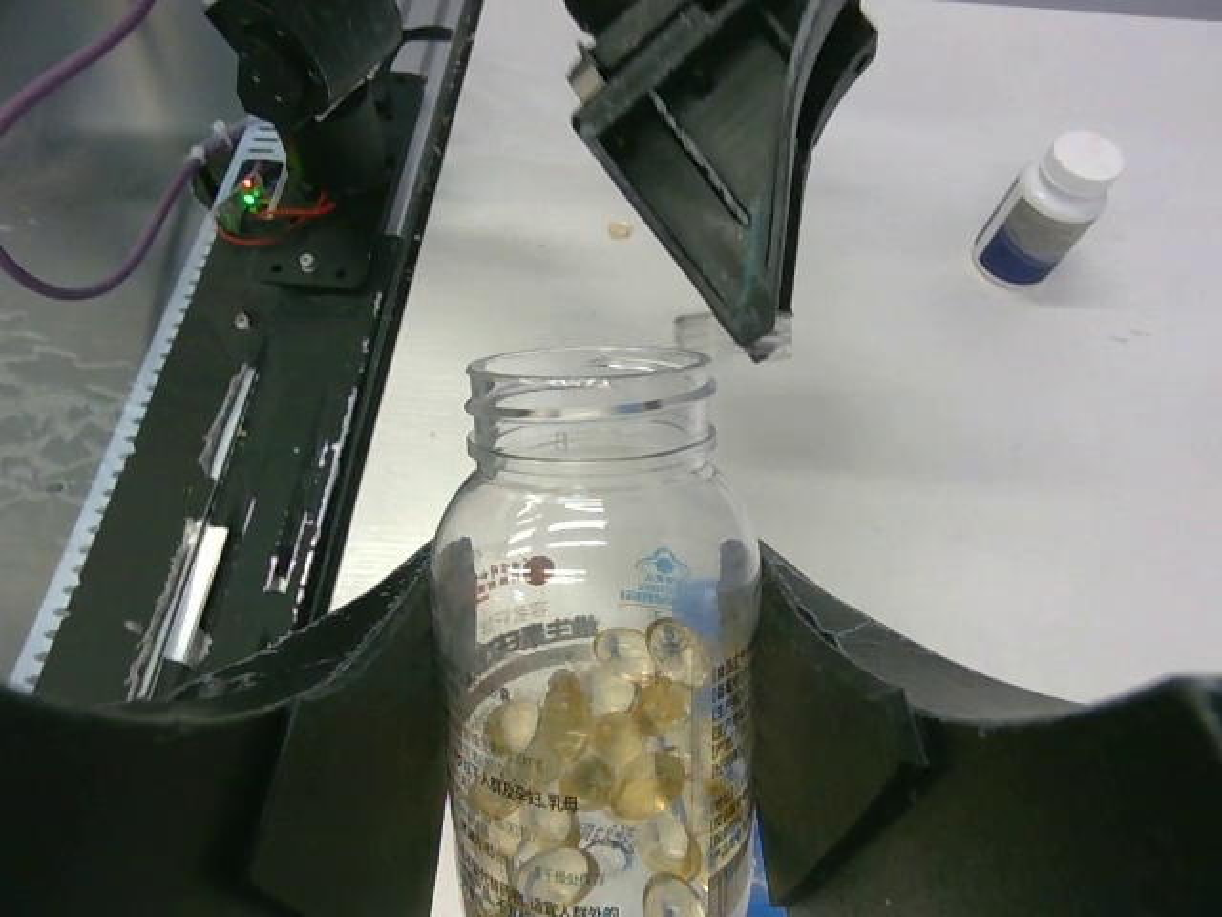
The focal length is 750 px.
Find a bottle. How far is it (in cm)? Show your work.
Position in the image: (596, 553)
Opposite edges: (436, 632), (753, 632)
Size in the image = 753 - 436 = 317 px
Actual size ≈ 4.6 cm
Distance = focal length * actual size / size in the image = 750 * 4.6 / 317 = 10.9 cm
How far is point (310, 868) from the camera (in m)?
0.069
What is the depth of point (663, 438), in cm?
10.0
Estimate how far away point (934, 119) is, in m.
0.541
